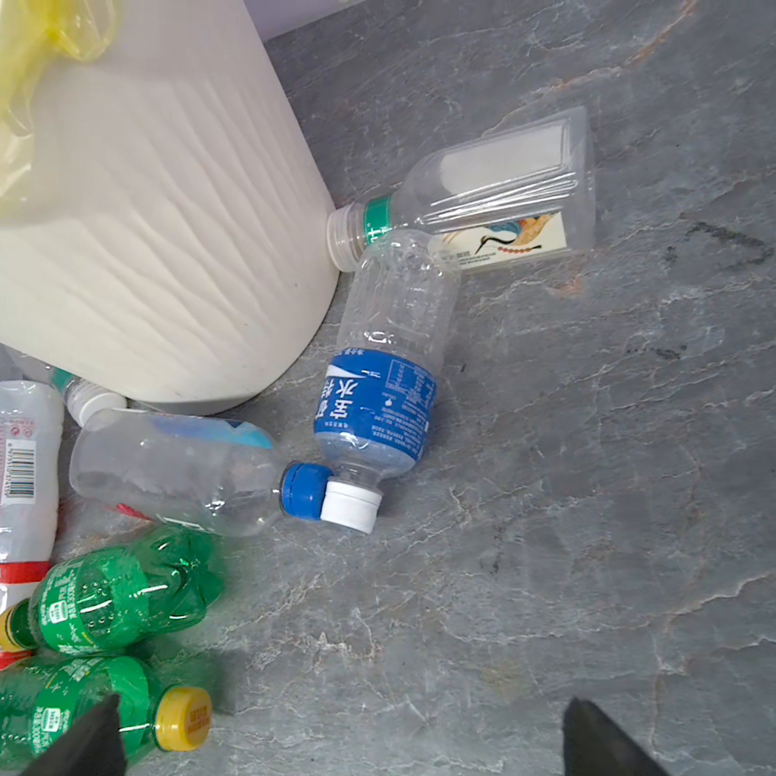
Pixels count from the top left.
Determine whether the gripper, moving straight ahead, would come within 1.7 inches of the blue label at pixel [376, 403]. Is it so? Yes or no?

yes

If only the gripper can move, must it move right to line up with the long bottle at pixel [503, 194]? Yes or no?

yes

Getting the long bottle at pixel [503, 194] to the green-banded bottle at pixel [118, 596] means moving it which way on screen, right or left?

left

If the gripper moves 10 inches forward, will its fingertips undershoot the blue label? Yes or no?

no

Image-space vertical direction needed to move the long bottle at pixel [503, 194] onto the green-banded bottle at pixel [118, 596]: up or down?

down

